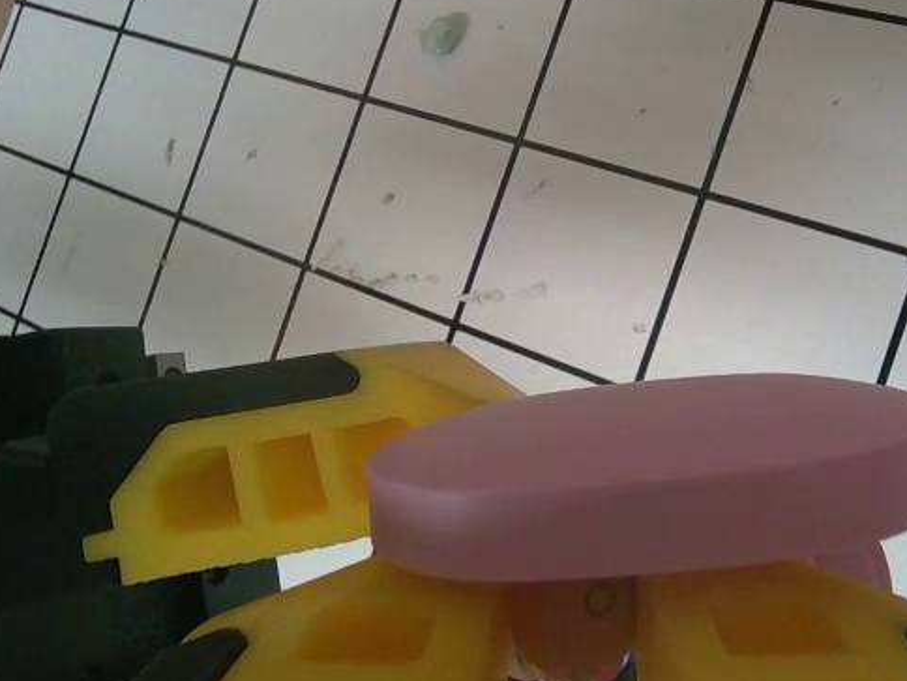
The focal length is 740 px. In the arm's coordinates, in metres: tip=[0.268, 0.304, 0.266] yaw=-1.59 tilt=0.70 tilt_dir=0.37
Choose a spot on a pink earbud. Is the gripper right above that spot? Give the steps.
Pink earbud: pixel (566, 646)
Going straight down, the gripper lands at: (572, 553)
Gap right in the picture: about 0.001 m
Gap up in the picture: about -0.009 m
Picture right, in the arm's axes = (cos(yaw), sin(yaw)) = (cos(-1.59), sin(-1.59)) = (-0.019, -1.000)
Picture up, in the arm's axes = (-sin(yaw), cos(yaw)) = (1.000, -0.019)
Move = gap right * picture right + gap up * picture up = 0.001 * (-0.019, -1.000) + (-0.009) * (1.000, -0.019) = (-0.009, -0.001) m
Goal = tip + move = (0.268, 0.304) + (-0.009, -0.001) = (0.259, 0.303) m
Distance to move = sqrt((-0.009)^2 + (-0.001)^2) = 0.009 m
Lined up (within 0.02 m)? 0.009 < 0.02, so yes
